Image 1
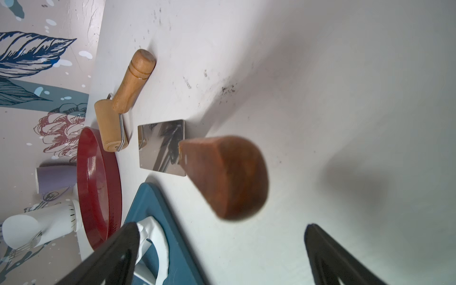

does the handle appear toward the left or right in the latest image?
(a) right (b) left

b

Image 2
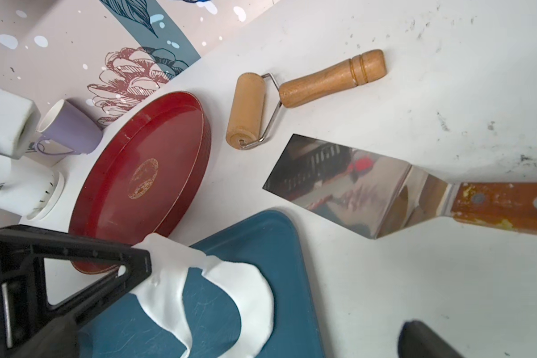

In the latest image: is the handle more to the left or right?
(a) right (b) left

a

